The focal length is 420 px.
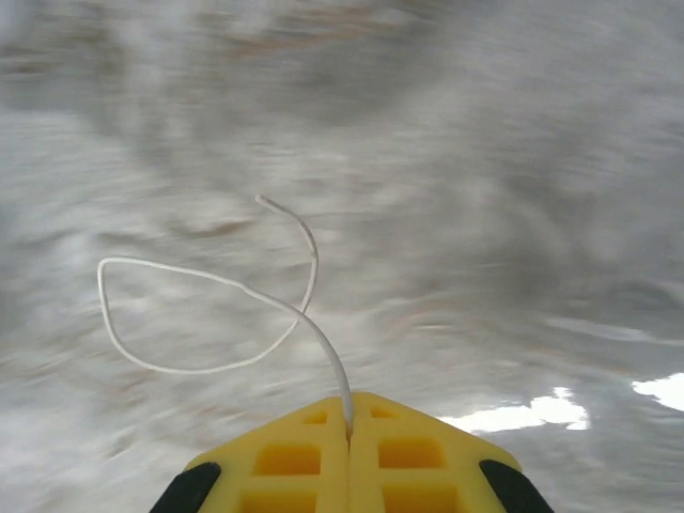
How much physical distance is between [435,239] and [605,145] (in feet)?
0.158

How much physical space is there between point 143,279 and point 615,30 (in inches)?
6.84

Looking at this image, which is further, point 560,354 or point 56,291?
point 56,291

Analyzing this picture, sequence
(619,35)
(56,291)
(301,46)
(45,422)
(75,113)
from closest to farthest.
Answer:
1. (619,35)
2. (301,46)
3. (75,113)
4. (56,291)
5. (45,422)

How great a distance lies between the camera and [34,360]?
208 millimetres

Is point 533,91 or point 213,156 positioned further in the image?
point 213,156

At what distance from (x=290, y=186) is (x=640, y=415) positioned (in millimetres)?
119

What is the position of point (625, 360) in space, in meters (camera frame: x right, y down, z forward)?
(0.074, 0.027, 0.108)

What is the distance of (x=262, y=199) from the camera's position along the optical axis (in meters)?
0.141

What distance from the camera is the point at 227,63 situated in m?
0.138

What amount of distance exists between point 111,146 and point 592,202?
0.552 ft

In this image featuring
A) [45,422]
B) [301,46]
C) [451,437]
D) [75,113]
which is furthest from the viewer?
[45,422]

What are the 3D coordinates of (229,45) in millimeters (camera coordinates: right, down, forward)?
(-38, -70, 136)

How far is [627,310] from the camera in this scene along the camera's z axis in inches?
4.16

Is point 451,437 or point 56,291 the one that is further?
point 56,291

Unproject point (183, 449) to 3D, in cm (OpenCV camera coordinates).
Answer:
(-6.9, 8.2, 17.7)

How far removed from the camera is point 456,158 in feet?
0.379

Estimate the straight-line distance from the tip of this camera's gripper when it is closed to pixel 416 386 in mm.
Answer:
44

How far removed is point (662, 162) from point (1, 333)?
28.7cm

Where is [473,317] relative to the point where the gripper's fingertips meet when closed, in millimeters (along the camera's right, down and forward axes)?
(37, -18, 28)

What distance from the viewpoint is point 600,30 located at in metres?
0.098

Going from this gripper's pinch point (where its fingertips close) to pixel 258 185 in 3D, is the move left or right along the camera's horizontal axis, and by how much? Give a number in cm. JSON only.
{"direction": "left", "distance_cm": 3.0}

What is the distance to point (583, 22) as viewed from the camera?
0.099 metres

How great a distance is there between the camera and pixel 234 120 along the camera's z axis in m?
0.140

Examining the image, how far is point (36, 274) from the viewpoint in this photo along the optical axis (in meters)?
0.196

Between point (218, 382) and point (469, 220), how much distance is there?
0.113m

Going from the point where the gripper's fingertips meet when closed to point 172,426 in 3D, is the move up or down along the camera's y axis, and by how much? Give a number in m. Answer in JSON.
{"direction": "down", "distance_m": 0.037}
